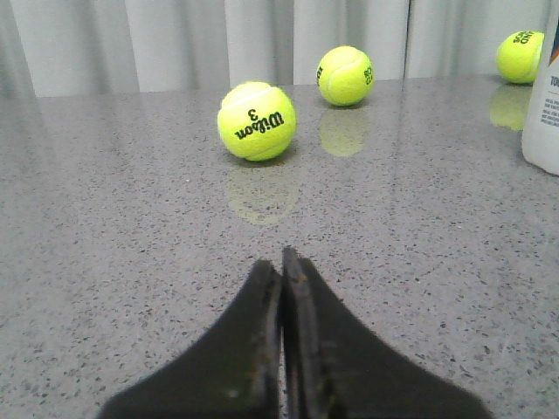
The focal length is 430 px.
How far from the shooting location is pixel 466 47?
0.63m

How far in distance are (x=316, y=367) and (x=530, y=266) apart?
0.20 meters

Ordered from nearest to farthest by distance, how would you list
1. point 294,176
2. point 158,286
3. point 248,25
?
1. point 158,286
2. point 294,176
3. point 248,25

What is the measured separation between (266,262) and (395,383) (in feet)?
0.19

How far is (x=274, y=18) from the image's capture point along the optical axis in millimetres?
600

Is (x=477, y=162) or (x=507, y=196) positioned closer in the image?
(x=507, y=196)

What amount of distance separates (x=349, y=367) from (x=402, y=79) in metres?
0.60

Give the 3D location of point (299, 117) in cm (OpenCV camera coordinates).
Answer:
(2.1, -8.3, 48.6)

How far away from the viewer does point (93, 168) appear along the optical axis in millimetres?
383

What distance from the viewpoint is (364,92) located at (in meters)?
0.49

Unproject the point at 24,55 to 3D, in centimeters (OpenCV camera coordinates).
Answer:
(-35.8, -18.9, 60.6)

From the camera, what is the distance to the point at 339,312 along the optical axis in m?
0.09

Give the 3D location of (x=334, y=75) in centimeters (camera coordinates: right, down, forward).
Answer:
(6.0, -12.9, 48.2)

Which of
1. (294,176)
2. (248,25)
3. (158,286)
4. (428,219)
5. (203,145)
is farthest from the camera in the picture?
(248,25)

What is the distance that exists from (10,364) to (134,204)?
0.14 metres

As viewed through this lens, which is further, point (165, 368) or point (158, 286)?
point (158, 286)

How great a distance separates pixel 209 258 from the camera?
0.25 metres

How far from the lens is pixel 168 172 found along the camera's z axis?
36.5 centimetres

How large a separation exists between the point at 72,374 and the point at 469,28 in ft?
2.11

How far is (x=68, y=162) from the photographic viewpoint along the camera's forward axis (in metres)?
0.40

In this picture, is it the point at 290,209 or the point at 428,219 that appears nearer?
the point at 428,219

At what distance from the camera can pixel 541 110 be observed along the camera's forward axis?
12.31 inches

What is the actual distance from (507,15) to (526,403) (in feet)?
1.94
